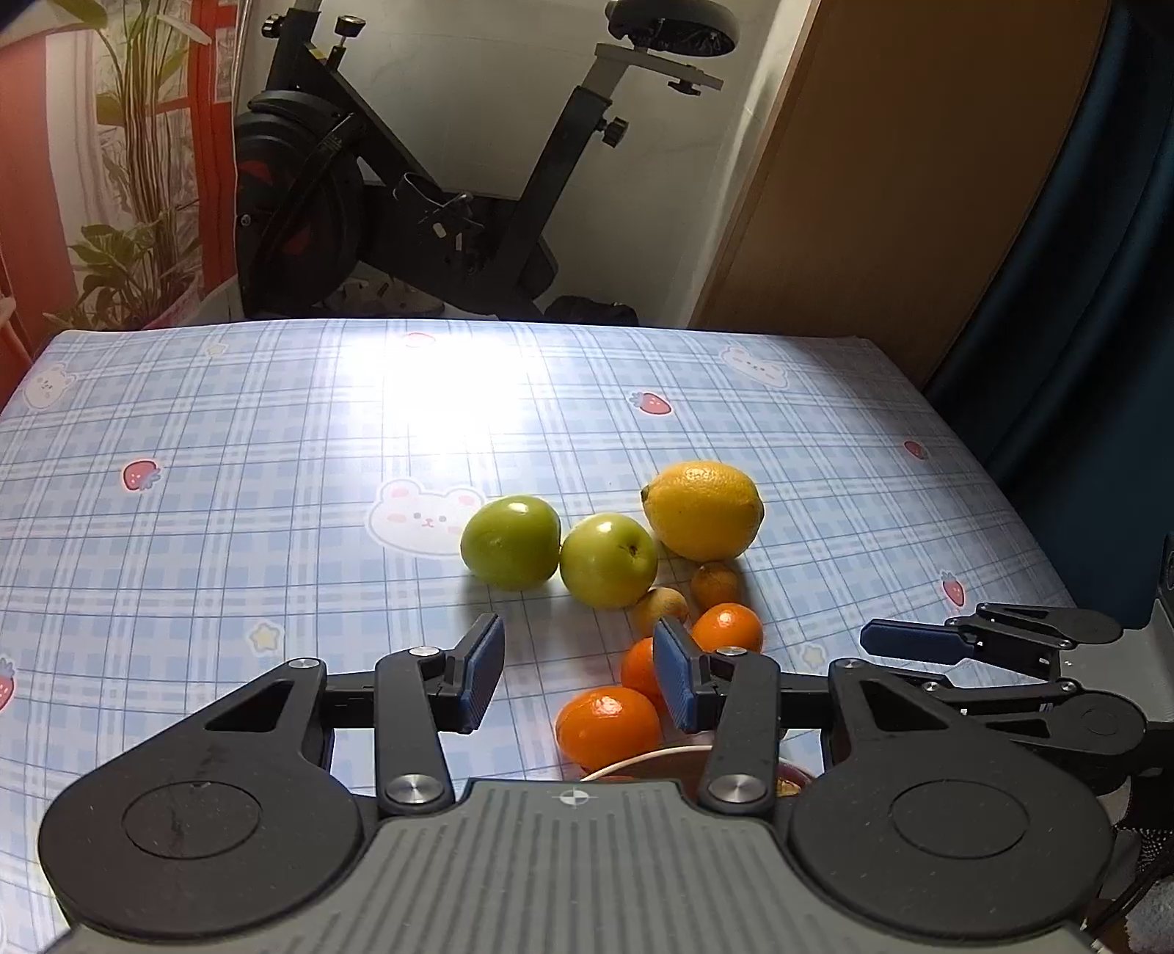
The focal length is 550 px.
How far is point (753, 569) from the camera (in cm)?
30.9
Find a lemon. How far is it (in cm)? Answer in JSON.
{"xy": [703, 511], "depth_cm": 27.0}
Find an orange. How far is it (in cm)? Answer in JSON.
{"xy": [607, 725], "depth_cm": 20.2}
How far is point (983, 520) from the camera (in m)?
0.396
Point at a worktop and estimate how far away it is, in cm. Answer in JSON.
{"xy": [221, 514], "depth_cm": 25.2}
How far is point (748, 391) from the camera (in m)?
0.429
